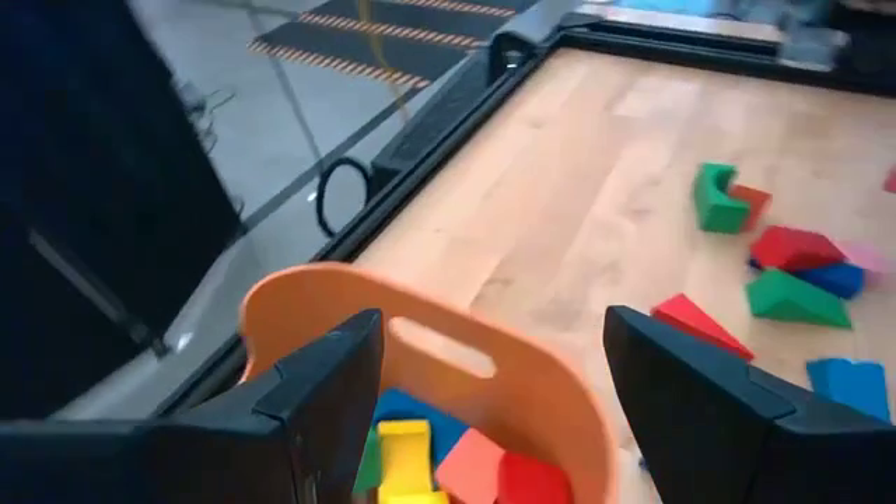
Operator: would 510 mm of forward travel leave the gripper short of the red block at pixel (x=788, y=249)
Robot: no
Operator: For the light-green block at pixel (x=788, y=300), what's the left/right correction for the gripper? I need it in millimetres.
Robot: right 226 mm
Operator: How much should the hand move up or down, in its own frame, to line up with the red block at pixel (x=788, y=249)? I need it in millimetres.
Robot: down 53 mm
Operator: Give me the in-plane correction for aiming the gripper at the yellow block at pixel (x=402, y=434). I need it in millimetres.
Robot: left 38 mm, then down 127 mm
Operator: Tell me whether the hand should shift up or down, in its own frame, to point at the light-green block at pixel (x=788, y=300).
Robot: down
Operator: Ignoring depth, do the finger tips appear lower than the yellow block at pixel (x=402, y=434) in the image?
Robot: no
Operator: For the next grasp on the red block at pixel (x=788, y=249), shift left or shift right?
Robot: right
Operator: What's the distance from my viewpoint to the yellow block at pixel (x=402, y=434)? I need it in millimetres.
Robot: 257 mm
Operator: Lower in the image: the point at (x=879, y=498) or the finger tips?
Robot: the point at (x=879, y=498)
